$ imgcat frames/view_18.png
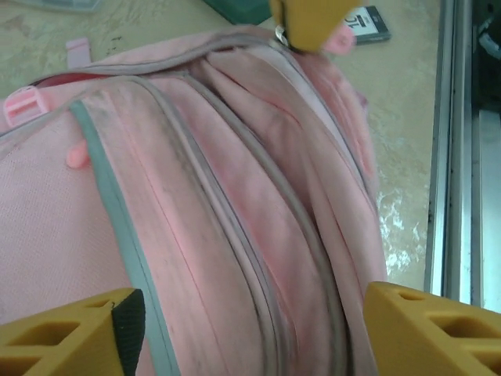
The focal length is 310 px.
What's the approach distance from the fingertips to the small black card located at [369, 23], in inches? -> 13.9 inches
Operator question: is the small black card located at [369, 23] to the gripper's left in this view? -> no
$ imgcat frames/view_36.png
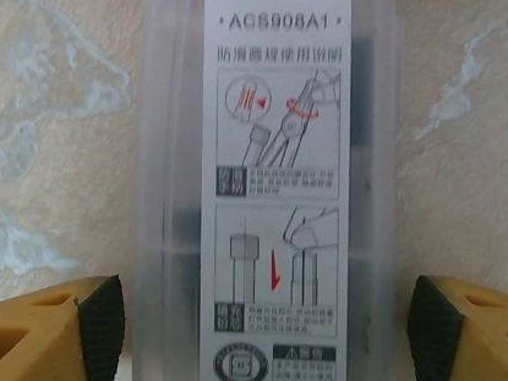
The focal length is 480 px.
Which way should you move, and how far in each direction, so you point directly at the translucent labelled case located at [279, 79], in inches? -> 0.0 inches right; 1.7 inches up
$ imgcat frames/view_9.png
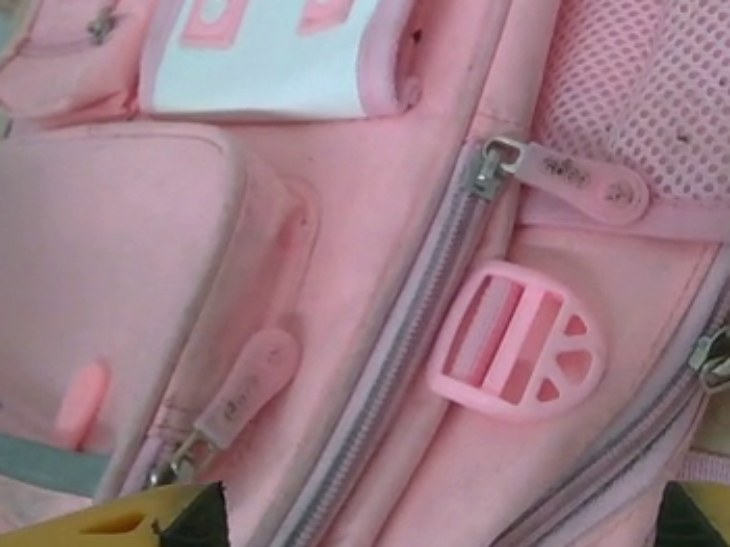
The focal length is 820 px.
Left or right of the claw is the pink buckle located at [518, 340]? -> right
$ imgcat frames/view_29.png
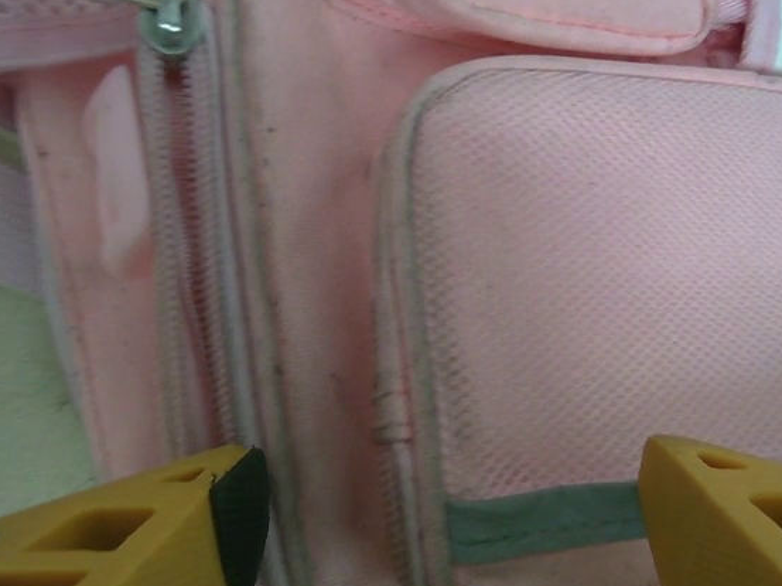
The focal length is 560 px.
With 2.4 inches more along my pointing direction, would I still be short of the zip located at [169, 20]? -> no
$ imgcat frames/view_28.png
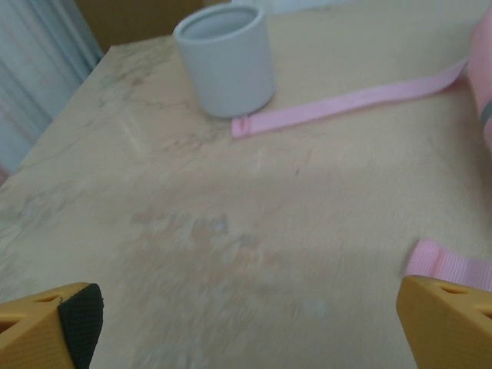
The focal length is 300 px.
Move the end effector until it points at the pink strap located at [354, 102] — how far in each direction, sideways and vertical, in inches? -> 3.4 inches right; 0.9 inches up
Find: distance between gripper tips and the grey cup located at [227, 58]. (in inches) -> 7.2 inches
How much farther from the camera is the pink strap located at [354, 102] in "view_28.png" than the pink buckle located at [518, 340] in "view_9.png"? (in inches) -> 3.2 inches
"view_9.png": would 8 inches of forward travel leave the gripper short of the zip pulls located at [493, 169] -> no
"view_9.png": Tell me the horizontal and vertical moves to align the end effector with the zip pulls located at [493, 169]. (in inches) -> 0.4 inches right; 0.2 inches up
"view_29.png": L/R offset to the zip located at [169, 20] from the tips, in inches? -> 2.2 inches left
